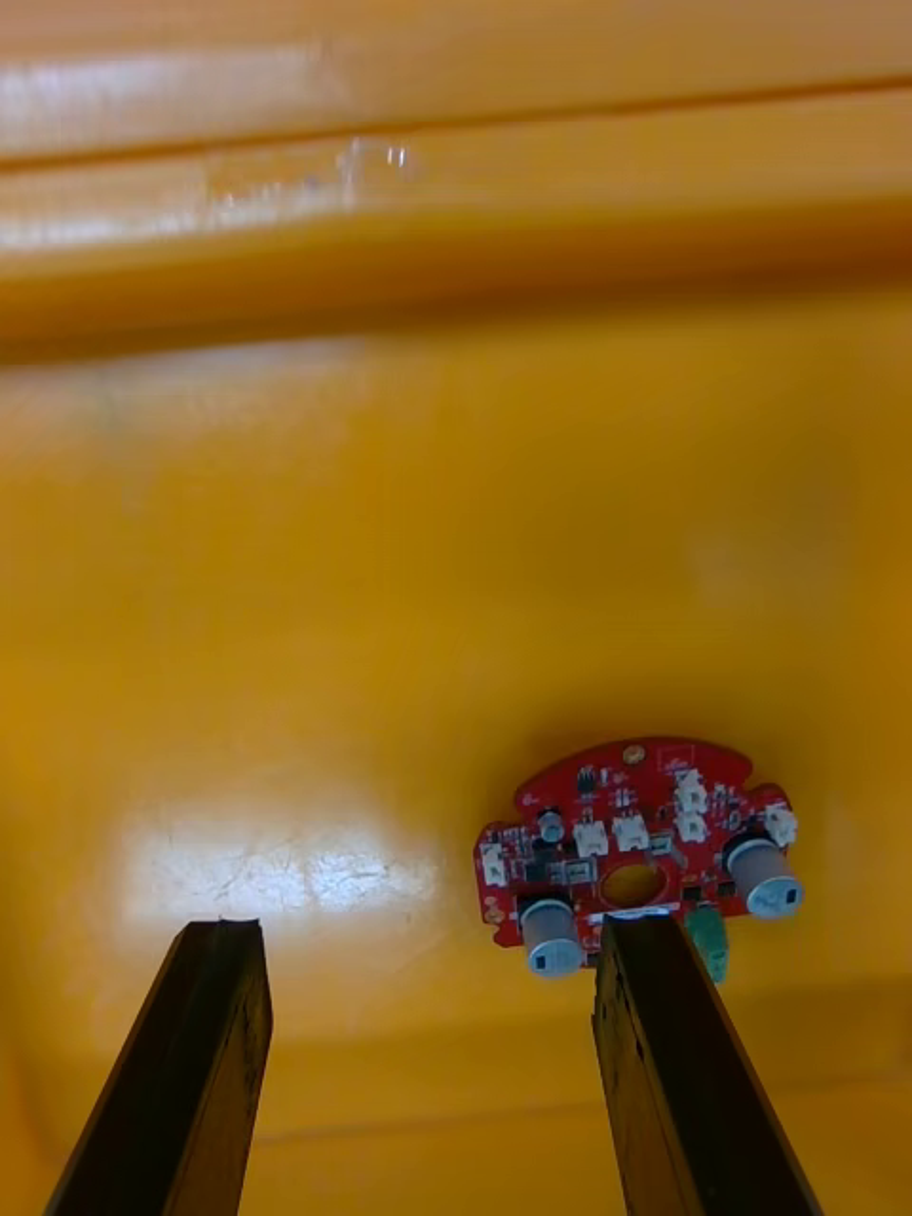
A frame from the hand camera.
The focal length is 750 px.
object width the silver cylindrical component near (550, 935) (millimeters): 15
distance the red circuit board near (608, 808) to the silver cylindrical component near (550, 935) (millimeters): 40
